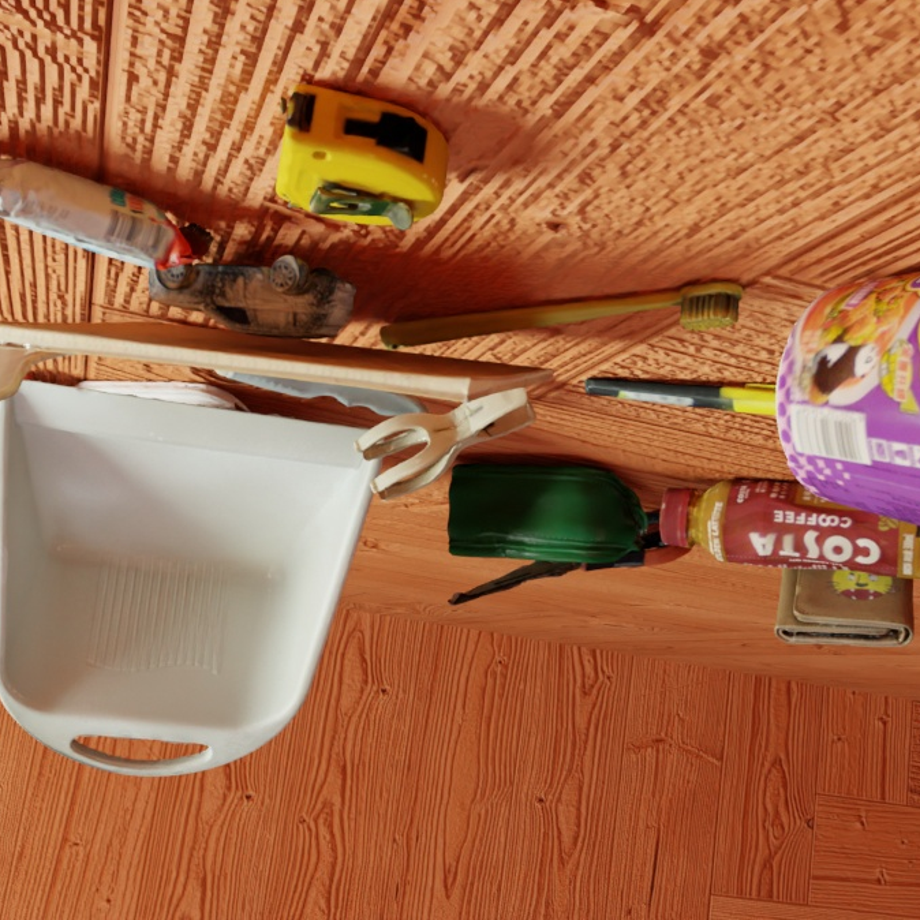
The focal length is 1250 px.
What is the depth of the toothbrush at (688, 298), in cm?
55.4
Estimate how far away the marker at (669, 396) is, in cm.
63.7
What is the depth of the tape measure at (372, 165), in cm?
40.7
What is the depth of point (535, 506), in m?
0.877
